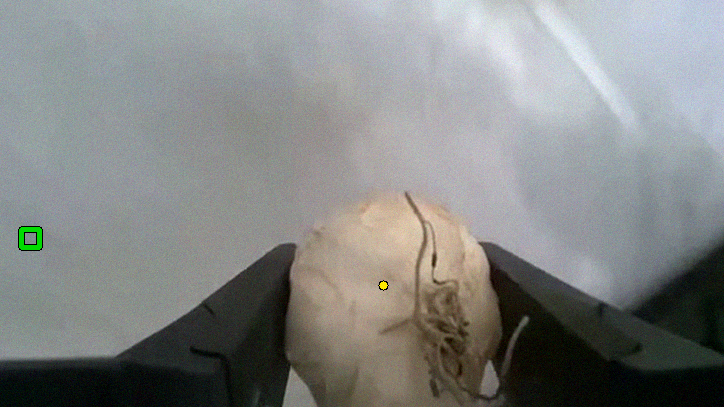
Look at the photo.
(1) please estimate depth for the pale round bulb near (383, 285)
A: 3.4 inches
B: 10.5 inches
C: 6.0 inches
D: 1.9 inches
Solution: A
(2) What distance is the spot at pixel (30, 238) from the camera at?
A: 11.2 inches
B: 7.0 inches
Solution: B
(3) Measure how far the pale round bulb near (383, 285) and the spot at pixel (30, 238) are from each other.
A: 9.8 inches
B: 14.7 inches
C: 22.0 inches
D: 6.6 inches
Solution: D
